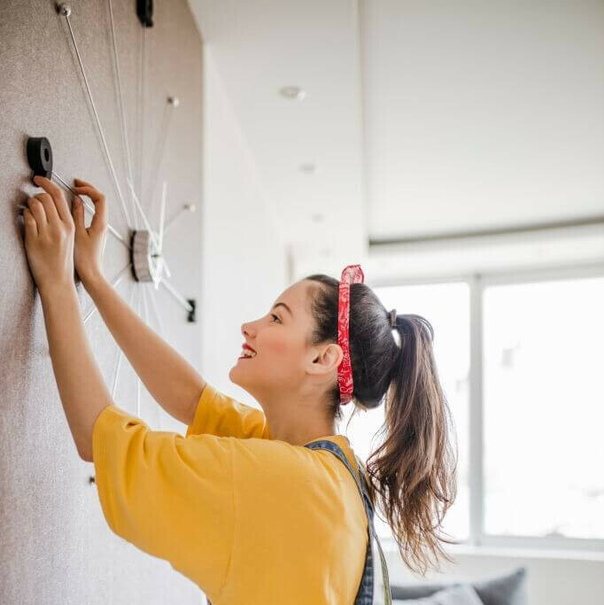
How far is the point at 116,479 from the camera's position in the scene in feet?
2.45

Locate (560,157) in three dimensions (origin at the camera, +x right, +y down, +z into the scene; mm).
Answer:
(1241, -698, 3111)

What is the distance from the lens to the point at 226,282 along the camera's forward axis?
7.36 feet

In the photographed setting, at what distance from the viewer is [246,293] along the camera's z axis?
2695 millimetres

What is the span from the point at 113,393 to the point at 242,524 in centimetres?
41

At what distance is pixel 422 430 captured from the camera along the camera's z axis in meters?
1.16

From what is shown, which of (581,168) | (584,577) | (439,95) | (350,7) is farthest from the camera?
(584,577)

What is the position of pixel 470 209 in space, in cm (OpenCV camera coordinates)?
(101, -56, 388)

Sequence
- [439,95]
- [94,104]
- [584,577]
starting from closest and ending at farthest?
[94,104] → [439,95] → [584,577]

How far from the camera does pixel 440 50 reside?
2.20 m

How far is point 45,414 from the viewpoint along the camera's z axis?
0.86 m

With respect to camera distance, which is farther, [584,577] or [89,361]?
[584,577]

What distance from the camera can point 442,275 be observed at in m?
5.02

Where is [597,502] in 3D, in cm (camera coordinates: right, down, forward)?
(206, 140, 451)

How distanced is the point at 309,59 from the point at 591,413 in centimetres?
352

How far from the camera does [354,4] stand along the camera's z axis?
1.83 m

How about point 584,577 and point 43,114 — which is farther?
point 584,577

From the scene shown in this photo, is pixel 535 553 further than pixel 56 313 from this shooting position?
Yes

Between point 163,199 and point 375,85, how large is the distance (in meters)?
1.31

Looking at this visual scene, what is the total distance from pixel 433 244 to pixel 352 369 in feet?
10.9

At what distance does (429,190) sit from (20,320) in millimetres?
3048

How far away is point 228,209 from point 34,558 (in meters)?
1.64

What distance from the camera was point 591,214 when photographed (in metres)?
3.96
